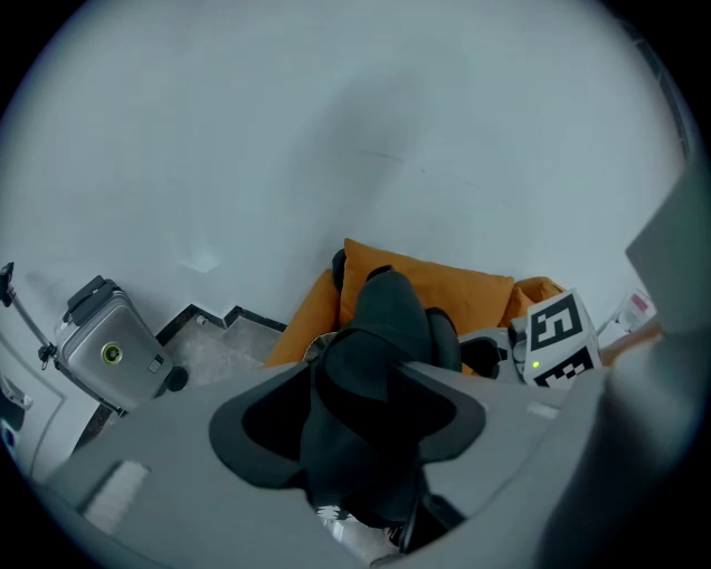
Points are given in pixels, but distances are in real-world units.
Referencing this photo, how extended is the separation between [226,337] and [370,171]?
112.1 cm

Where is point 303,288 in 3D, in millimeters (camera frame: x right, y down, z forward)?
(-235, 20, 744)

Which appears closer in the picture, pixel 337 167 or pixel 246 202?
pixel 337 167

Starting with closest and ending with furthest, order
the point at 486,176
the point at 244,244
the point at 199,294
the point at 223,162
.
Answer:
the point at 486,176
the point at 223,162
the point at 244,244
the point at 199,294

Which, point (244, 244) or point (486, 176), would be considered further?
point (244, 244)

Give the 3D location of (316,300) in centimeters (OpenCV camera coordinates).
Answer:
(-11.9, 4.9, 51.2)

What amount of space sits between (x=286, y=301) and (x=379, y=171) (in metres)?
0.695

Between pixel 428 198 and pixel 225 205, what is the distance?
2.545 feet

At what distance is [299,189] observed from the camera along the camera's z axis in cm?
51.3

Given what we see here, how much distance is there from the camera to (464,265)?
55.6 centimetres

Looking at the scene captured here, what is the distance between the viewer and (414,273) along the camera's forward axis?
445 mm

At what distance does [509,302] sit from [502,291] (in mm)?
64

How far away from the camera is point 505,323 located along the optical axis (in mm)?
469

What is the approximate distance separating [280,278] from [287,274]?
0.053 m

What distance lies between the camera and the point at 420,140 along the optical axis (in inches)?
15.02

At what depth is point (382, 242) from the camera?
1.881ft

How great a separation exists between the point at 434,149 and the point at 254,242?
0.743 m

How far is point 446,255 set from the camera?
55.2 centimetres

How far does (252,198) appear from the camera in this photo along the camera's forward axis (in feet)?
1.774

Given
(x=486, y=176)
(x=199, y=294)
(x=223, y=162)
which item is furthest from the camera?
(x=199, y=294)

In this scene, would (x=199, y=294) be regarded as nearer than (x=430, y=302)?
No

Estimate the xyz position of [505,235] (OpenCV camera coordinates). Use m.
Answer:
(0.529, -0.172, 0.466)

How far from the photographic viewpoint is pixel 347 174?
1.548ft
